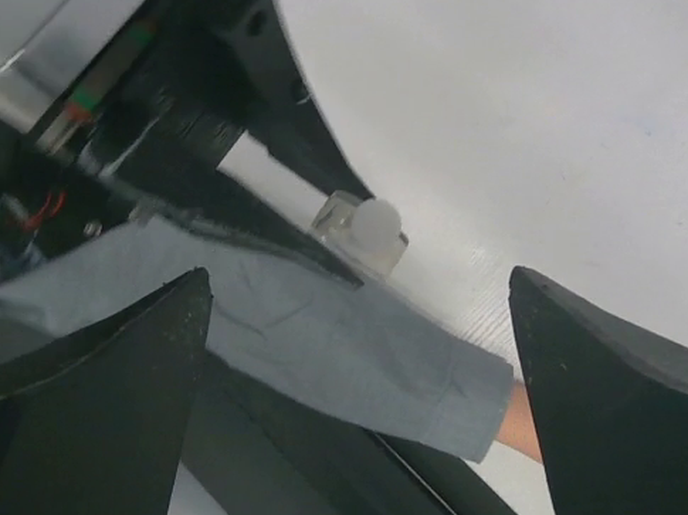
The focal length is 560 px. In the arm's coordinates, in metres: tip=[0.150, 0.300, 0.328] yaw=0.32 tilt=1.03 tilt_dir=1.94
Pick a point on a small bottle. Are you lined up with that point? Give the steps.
Small bottle: pixel (361, 229)
Going straight down, the gripper lands at: (399, 289)
Gap right in the picture ≈ -0.002 m
Gap up in the picture ≈ 0.016 m
Picture right, in the arm's axes = (cos(yaw), sin(yaw)) = (cos(0.32), sin(0.32)) = (0.949, 0.315)
Picture up, in the arm's axes = (-sin(yaw), cos(yaw)) = (-0.315, 0.949)
Move = gap right × picture right + gap up × picture up = -0.002 × (0.949, 0.315) + 0.016 × (-0.315, 0.949) = (-0.007, 0.015) m
Target = tip + move = (0.150, 0.300) + (-0.007, 0.015) = (0.143, 0.315) m
Length of the move = √((-0.007)² + 0.015²) = 0.017 m
Lined up (within 0.02 m)? 0.017 < 0.02, so yes
